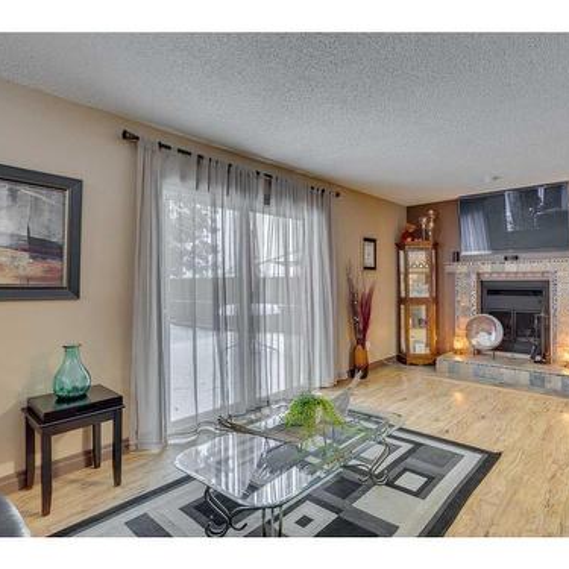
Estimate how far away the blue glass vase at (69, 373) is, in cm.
214.8
